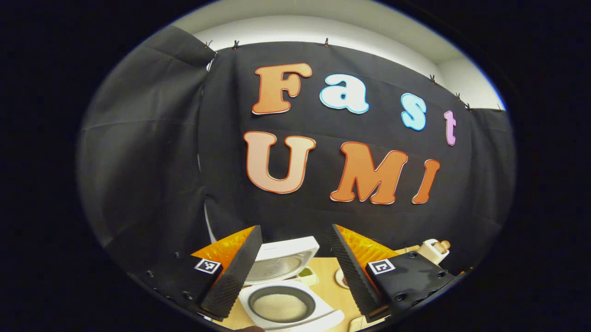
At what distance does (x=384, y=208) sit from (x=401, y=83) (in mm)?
793

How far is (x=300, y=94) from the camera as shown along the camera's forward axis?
0.60 metres

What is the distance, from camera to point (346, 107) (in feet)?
1.95

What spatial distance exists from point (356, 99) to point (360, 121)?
0.13 m

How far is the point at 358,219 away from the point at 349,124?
54.3 cm

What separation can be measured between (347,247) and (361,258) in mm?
18

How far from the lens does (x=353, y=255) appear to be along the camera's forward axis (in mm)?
83

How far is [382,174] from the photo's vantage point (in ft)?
2.04

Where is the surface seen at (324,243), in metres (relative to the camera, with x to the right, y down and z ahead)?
(0.161, 0.499, 0.732)

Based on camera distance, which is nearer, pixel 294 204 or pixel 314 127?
pixel 314 127

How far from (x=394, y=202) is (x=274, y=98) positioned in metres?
0.85

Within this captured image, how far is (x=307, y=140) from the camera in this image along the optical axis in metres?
0.63

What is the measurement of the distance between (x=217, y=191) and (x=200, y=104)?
57.0 cm

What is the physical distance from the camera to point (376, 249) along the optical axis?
85 millimetres

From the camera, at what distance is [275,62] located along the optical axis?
1.891 feet

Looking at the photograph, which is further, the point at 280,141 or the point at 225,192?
the point at 225,192

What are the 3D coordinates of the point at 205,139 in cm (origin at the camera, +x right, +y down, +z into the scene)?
(-48.5, -16.6, 67.1)

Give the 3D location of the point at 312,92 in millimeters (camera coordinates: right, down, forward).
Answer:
(73, -388, 596)

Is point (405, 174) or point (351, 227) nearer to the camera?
point (405, 174)

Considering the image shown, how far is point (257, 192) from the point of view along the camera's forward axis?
0.72 m

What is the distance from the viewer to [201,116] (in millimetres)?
635
